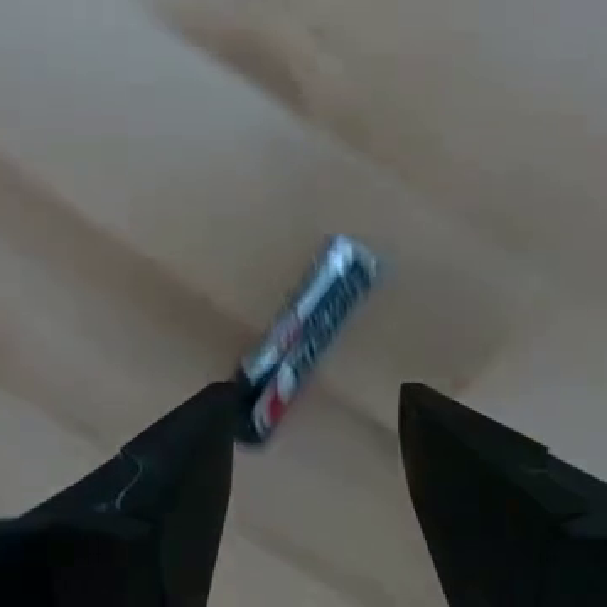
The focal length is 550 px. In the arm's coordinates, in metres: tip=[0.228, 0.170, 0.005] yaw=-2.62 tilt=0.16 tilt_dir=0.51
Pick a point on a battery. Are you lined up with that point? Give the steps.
Battery: at (275, 368)
Going straight down, the gripper lands at: (323, 372)
Error right in the picture: about -0.011 m
Error up in the picture: about 0.004 m
Picture right, in the arm's axes = (cos(yaw), sin(yaw)) = (cos(-2.62), sin(-2.62)) = (-0.867, -0.498)
Picture up, in the arm's axes = (-sin(yaw), cos(yaw)) = (0.498, -0.867)
Move = error right * picture right + error up * picture up = -0.011 * (-0.867, -0.498) + 0.004 * (0.498, -0.867) = (0.012, 0.002) m
Goal = tip + move = (0.228, 0.170) + (0.012, 0.002) = (0.240, 0.172) m
Length of the move = sqrt(0.012^2 + 0.002^2) = 0.012 m
Lined up (within 0.02 m)? 0.012 < 0.02, so yes
